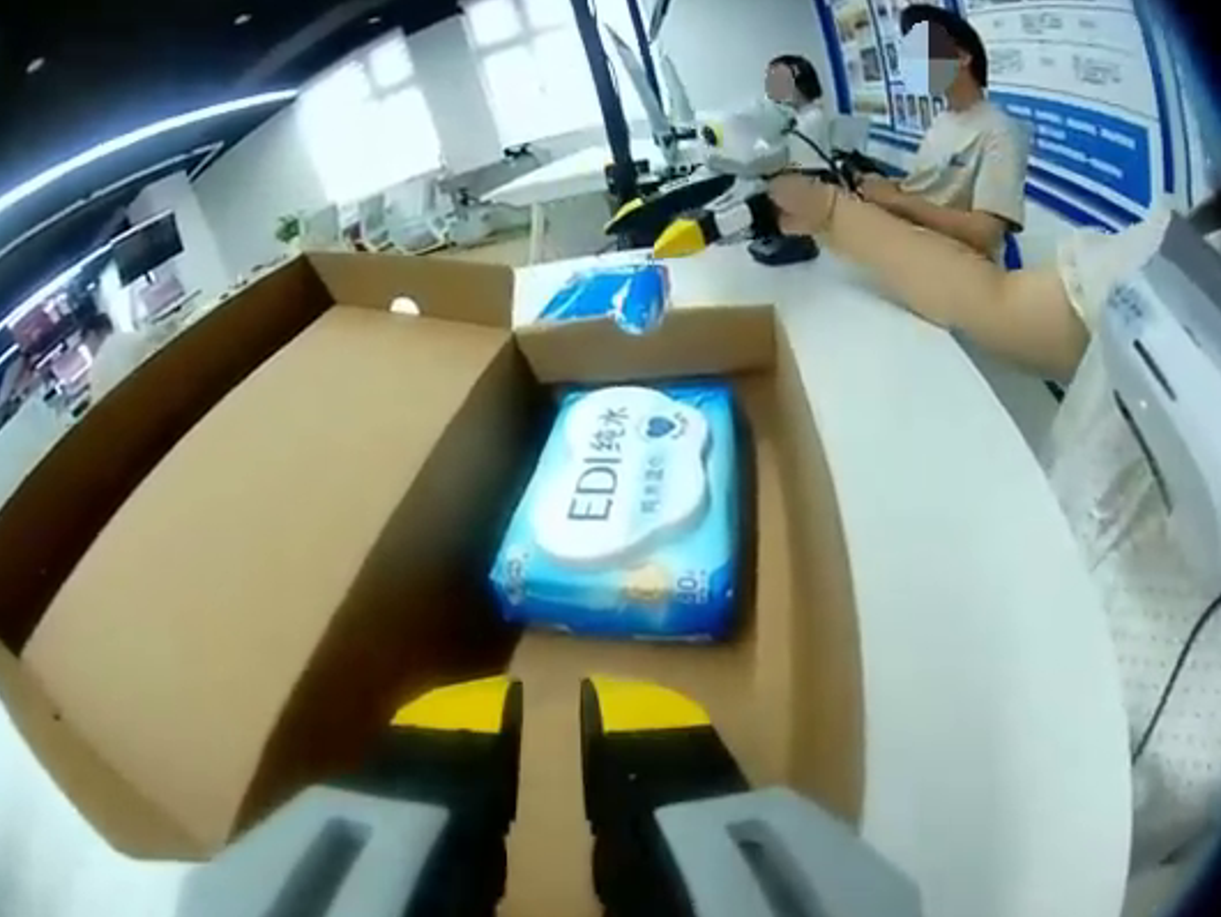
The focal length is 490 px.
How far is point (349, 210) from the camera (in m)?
3.574
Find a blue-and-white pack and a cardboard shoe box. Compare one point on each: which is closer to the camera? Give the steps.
Blue-and-white pack: pixel (623, 535), depth ≈ 18.7 cm
Cardboard shoe box: pixel (243, 563), depth ≈ 15.5 cm
Compare the depths: 15.5 < 18.7
Closer to the camera: cardboard shoe box
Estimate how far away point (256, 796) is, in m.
0.101
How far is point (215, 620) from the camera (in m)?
0.137
